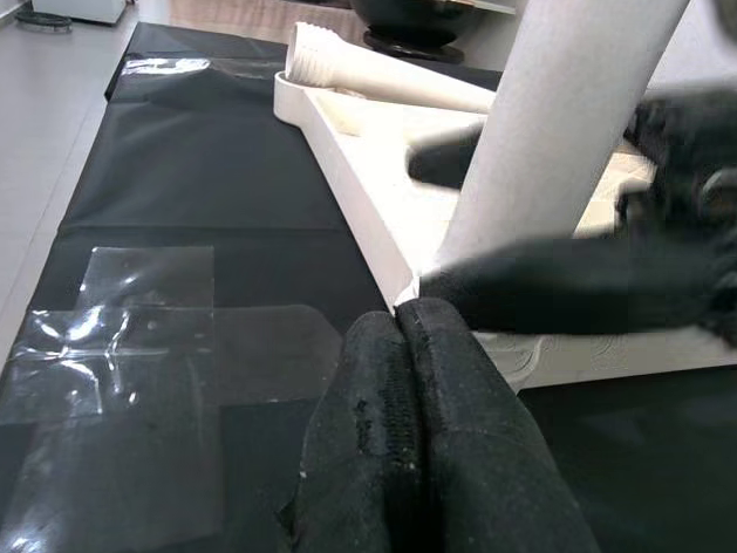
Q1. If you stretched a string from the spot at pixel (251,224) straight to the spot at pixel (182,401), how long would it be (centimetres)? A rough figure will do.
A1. 13 centimetres

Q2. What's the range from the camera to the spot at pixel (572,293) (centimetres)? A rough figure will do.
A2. 10 centimetres

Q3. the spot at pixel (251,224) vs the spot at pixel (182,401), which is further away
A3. The spot at pixel (251,224)

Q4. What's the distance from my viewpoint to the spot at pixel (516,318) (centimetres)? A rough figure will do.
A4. 11 centimetres

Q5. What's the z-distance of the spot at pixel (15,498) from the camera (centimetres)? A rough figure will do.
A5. 13 centimetres

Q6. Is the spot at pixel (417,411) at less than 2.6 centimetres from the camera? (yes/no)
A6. No

